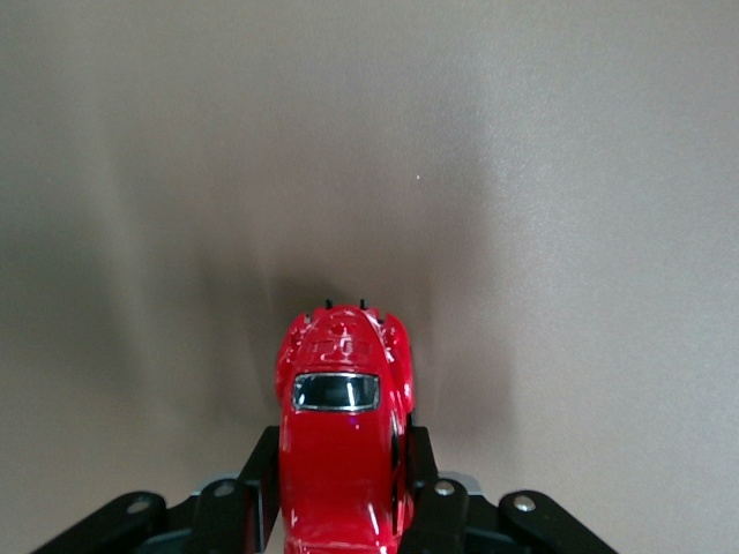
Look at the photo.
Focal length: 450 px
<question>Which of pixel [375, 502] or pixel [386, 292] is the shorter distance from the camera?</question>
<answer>pixel [375, 502]</answer>
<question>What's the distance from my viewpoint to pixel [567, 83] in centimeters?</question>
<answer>about 14.7 centimetres</answer>
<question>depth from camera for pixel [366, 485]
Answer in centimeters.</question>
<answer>about 12.5 centimetres</answer>
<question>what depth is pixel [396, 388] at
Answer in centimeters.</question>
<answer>about 13.8 centimetres</answer>
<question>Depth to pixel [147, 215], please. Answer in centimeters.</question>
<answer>about 17.7 centimetres</answer>
